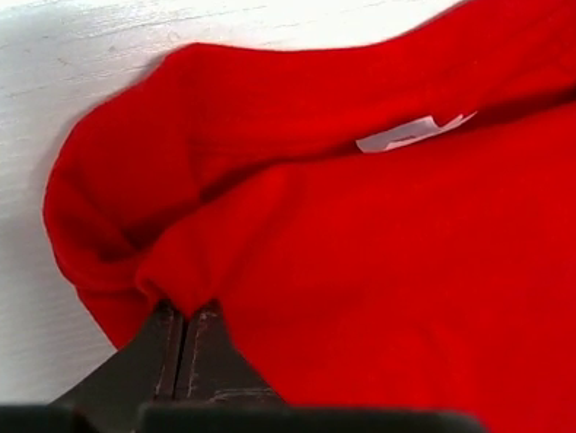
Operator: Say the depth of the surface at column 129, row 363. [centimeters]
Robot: Estimated at 9.4 centimeters.
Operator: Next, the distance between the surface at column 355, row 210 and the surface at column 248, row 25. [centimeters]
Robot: Approximately 6.2 centimeters.
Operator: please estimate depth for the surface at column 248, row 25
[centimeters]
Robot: 15.6 centimeters, roughly.
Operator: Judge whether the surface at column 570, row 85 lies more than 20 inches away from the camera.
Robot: No
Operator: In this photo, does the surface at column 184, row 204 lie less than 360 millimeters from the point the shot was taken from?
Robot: Yes
